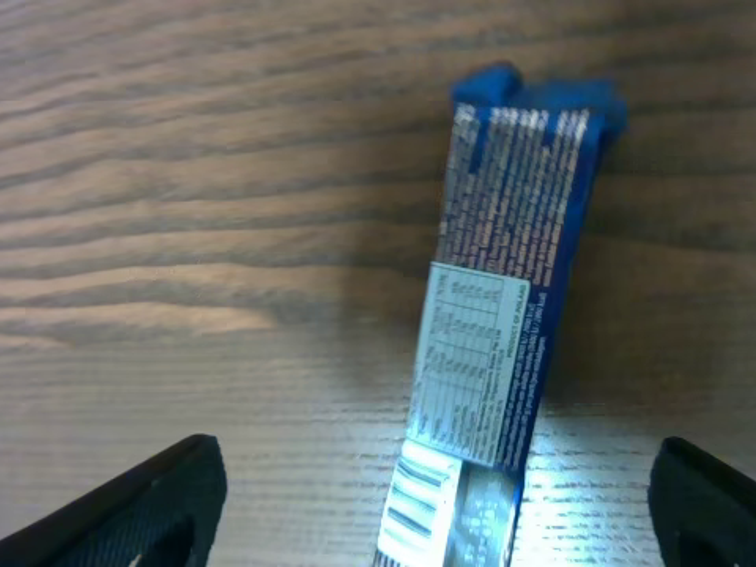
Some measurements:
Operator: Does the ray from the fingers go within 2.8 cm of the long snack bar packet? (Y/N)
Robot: N
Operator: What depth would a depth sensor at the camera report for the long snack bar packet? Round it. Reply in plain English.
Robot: Its depth is about 11 cm.
